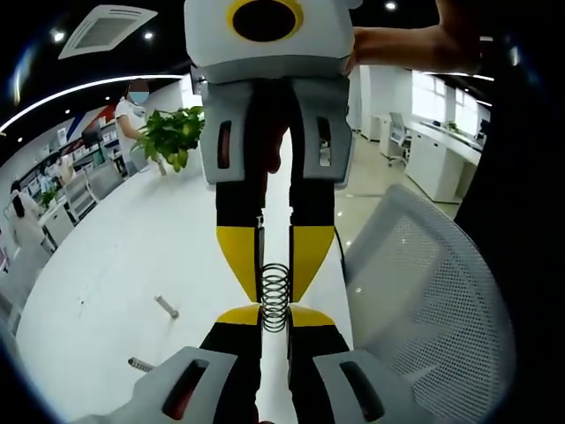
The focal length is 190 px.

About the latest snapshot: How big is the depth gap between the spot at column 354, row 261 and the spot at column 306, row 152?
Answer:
20.9 centimeters.
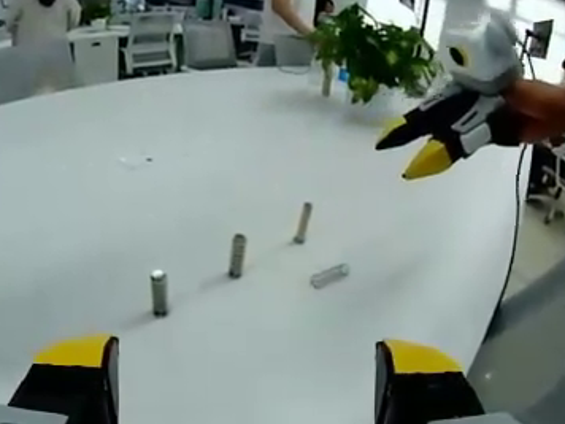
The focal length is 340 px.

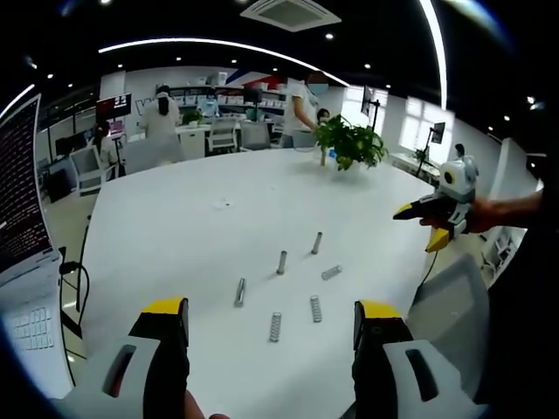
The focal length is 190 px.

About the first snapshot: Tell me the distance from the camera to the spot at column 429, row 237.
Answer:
17.7 centimeters.
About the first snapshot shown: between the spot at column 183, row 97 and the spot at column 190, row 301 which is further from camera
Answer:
The spot at column 183, row 97.
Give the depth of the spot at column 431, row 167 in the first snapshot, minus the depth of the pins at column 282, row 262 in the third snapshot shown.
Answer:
132.3 centimeters.
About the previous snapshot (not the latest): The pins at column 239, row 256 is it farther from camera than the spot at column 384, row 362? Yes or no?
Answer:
Yes.
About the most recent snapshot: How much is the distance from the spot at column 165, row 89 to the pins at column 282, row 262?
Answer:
256.5 centimeters.
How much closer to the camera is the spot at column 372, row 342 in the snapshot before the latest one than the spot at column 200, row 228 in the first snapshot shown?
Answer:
10.5 centimeters.
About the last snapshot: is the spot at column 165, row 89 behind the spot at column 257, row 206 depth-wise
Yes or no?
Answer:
Yes.
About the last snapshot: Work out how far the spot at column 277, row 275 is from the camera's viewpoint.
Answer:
36.4 centimeters.
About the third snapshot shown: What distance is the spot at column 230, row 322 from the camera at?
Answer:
26.4 centimeters.
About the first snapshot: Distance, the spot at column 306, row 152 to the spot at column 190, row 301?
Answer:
29.7 centimeters.
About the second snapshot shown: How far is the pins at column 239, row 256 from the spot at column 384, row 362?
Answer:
27.5 centimeters.
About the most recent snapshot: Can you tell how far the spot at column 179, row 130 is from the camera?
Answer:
256.8 centimeters.
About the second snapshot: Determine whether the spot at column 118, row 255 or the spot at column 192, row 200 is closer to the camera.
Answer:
The spot at column 118, row 255.
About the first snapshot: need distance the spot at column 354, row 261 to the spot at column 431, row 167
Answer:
237.5 centimeters.
